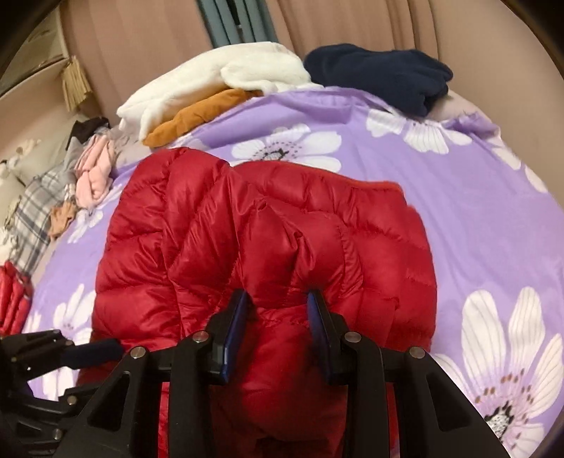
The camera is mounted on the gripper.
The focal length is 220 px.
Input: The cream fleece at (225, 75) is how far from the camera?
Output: Estimated at 37.2 cm.
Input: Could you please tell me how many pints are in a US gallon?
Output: Eight pints
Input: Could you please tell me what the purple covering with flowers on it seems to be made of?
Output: Some kind of fabric
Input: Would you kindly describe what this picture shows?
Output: Black robotic grippers are at a puffy red quilted garment on a purple floral bedspread, with folded clothes and curtains in the background.
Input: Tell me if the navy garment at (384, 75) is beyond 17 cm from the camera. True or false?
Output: true
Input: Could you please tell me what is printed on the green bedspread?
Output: The bedspread is actually purple, and it's printed with large white flowers.
